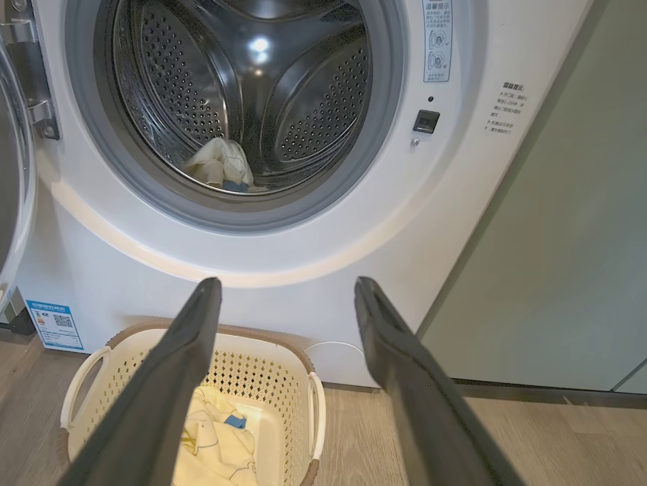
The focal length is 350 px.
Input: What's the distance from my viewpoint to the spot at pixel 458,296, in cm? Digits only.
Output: 50
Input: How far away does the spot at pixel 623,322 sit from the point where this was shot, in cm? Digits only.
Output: 56
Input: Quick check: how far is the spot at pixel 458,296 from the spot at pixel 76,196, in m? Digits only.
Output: 0.51
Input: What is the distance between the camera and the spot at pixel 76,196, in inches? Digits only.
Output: 15
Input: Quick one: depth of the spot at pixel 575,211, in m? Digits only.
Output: 0.42
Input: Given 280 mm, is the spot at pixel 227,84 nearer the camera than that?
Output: No
